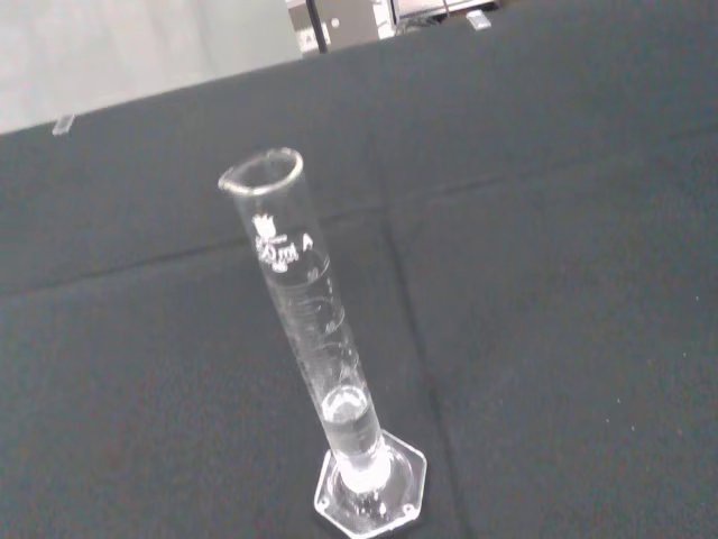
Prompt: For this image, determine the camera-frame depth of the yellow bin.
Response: Yellow bin not visible

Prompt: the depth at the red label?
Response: Red label not found

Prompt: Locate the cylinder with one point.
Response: (314, 347)

